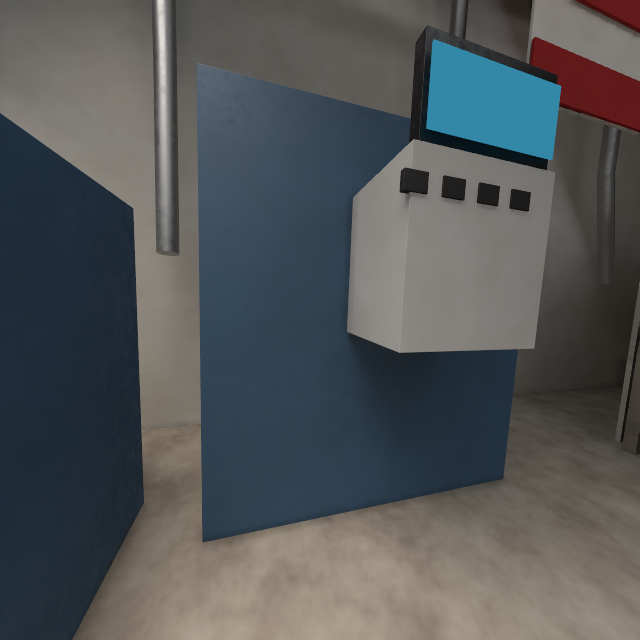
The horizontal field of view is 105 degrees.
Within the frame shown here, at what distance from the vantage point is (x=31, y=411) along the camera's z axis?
609mm

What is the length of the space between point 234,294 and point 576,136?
4180mm

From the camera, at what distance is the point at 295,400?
1107 millimetres

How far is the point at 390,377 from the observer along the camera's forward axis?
1225 mm

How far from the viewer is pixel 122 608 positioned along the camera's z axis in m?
0.834

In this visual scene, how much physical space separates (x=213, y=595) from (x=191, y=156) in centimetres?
244.8

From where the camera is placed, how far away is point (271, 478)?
1.115 metres

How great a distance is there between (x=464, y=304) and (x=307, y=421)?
2.667 feet

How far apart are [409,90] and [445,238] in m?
2.366

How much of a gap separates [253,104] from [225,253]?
1.896 ft

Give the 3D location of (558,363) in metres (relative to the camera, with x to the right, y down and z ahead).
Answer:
(2.979, 0.543, 3.063)

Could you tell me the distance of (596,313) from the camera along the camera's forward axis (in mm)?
3154

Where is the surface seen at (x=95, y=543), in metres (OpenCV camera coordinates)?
(-0.791, 0.788, 0.864)

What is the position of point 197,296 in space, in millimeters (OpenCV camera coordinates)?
(-956, -183, 1913)

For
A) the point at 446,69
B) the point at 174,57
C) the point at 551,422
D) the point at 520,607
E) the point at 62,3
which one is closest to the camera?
the point at 446,69

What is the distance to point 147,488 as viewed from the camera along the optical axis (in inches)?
52.90

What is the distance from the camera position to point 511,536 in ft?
3.742

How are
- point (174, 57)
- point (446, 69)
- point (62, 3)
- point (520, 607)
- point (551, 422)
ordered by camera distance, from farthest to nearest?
point (551, 422)
point (62, 3)
point (174, 57)
point (520, 607)
point (446, 69)

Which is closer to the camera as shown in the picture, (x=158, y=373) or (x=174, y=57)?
(x=174, y=57)

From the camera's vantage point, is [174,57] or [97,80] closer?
[174,57]

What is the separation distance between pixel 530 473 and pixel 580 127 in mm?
3729

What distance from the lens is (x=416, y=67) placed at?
27.69 inches

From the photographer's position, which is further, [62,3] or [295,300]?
[62,3]
